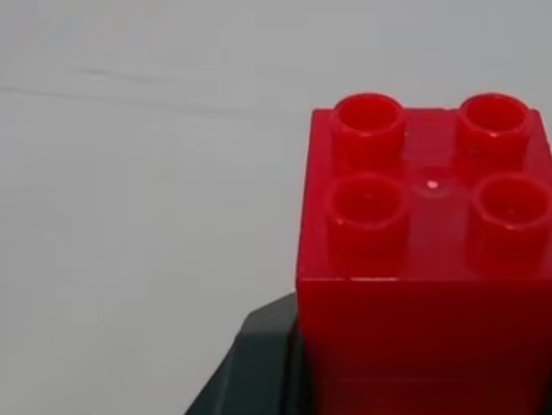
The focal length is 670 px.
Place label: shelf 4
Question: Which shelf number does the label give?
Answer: Shelf 4

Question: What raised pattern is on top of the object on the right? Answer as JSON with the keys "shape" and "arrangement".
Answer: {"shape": "round hollow studs", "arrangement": "two rows of two"}

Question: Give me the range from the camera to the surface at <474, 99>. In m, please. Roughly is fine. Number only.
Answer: 0.08

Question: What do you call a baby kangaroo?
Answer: A joey

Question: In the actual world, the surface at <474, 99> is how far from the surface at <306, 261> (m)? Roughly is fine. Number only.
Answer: 0.03

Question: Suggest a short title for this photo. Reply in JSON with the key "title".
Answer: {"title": "Red Toy Brick Against a Pale Grey Surface"}

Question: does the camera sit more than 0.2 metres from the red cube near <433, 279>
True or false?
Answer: False.

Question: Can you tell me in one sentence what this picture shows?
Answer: A shiny red toy building brick is seen close up on the right, with a dark angular part beside it and a plain pale grey surface behind.

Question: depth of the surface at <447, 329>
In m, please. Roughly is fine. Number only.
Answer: 0.07

